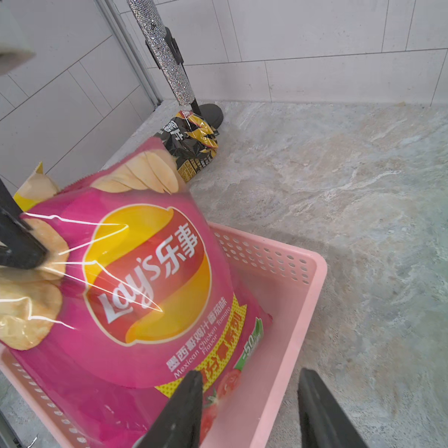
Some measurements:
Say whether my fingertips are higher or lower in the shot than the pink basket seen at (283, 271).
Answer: lower
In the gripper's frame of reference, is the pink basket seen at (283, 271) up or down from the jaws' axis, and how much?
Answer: 9.6cm down
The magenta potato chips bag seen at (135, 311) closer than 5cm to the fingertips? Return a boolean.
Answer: false
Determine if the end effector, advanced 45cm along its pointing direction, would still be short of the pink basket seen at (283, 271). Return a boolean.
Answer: false
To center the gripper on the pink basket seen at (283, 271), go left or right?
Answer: right
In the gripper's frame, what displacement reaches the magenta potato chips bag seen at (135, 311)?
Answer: 7.8cm to the left / 2.9cm down / 6.6cm forward
